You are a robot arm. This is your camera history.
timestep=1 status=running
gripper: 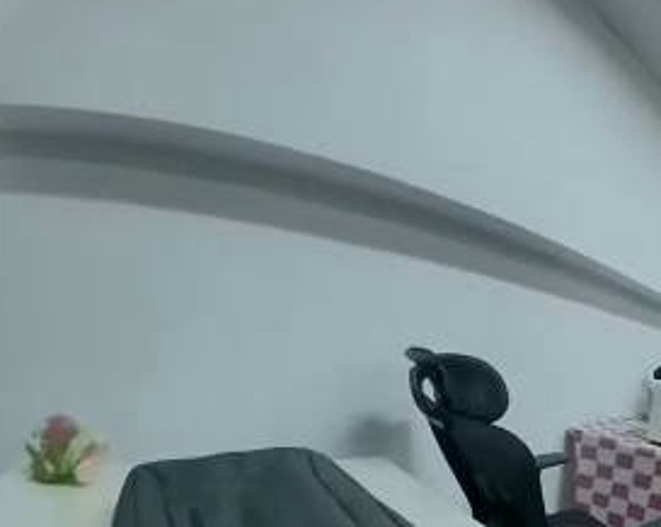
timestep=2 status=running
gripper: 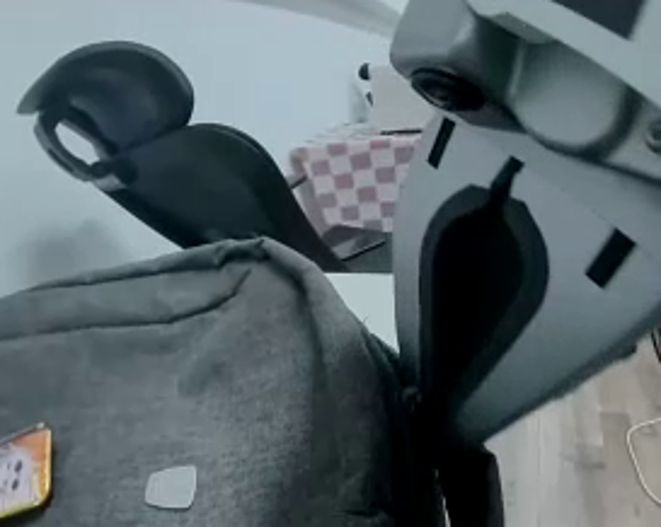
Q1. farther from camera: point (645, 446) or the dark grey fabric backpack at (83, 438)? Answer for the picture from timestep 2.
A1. point (645, 446)

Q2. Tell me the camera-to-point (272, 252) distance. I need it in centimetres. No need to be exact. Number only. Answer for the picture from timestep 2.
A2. 19

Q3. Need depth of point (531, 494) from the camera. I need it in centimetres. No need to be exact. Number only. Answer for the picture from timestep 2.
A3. 66

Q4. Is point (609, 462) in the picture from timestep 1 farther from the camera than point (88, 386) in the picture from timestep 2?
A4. yep

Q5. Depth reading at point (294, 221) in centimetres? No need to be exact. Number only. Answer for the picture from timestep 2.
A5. 52

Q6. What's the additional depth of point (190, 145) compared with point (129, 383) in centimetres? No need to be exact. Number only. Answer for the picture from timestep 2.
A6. 27

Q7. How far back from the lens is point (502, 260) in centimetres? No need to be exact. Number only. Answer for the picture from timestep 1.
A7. 131

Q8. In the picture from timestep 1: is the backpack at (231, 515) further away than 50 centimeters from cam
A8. nope

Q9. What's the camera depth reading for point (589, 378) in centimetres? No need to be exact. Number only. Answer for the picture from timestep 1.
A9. 147

